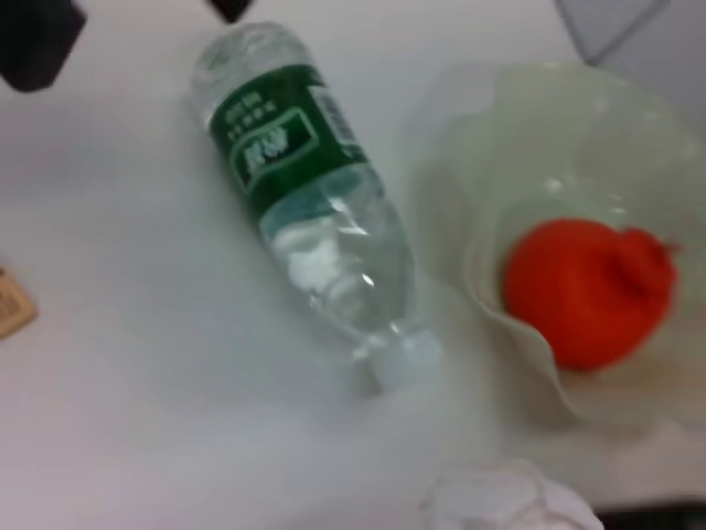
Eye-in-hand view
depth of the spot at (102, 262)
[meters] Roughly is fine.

It's about 0.29 m away.

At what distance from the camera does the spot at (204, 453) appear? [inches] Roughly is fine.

Depth: 11 in.

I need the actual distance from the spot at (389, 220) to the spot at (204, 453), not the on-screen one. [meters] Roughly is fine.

I'd say 0.13 m.

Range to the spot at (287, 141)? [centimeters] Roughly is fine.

Depth: 29 cm.

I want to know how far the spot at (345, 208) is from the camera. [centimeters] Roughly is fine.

About 28 cm.

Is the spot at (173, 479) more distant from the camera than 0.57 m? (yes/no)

No.

